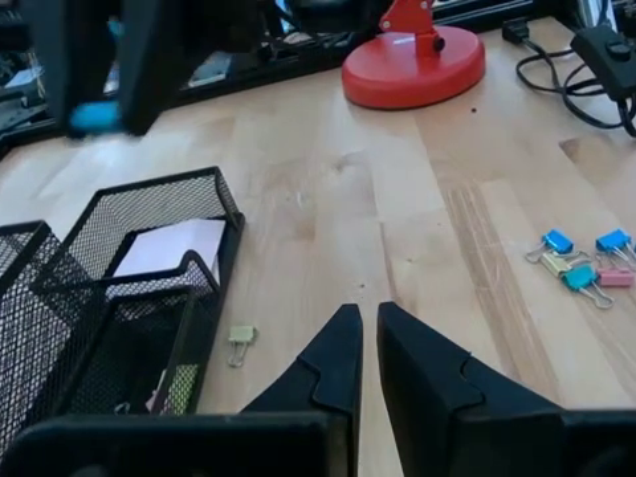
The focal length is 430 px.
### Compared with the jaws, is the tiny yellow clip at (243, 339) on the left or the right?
left

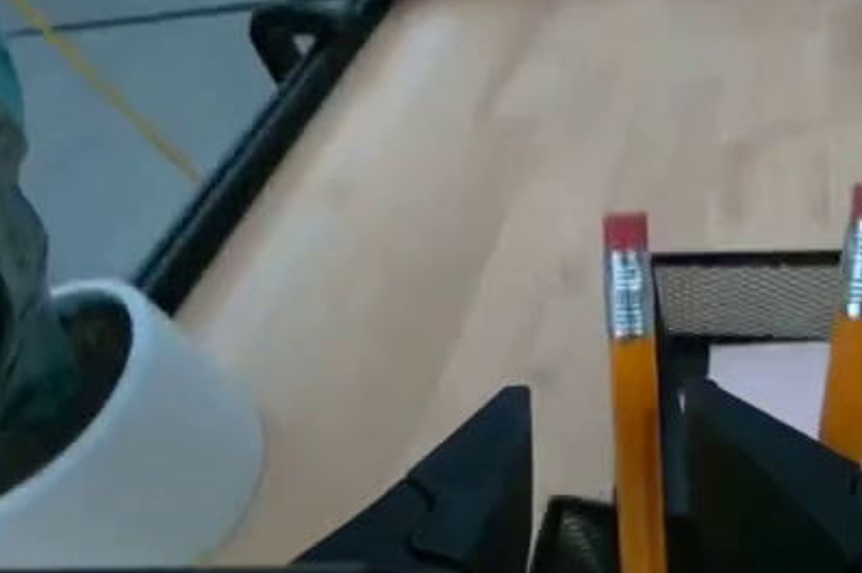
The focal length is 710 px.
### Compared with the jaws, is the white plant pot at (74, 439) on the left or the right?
left

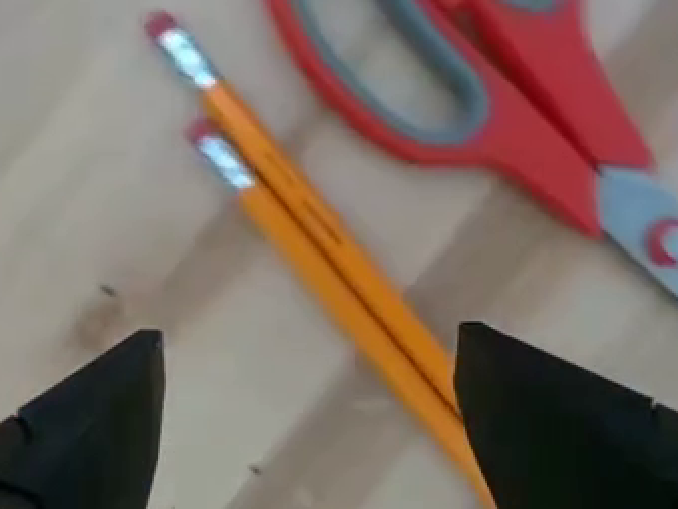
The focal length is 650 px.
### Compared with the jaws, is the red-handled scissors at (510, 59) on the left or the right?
right

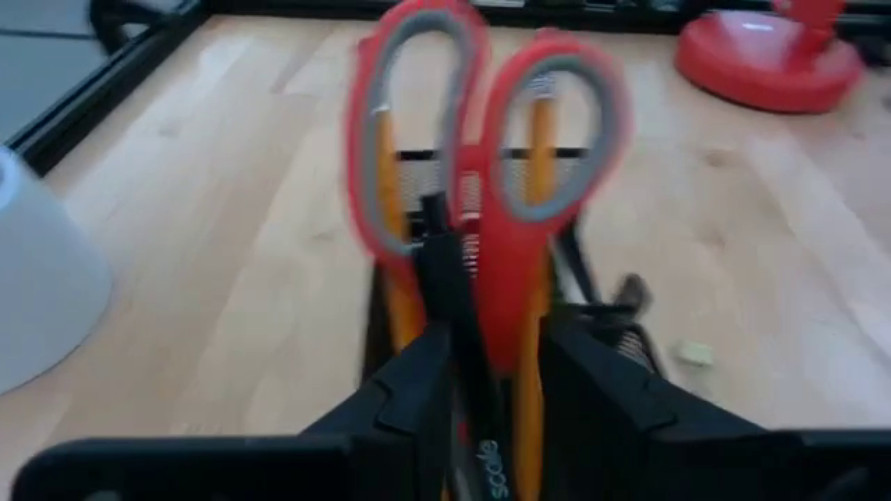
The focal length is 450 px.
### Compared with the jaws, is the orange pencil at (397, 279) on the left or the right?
left

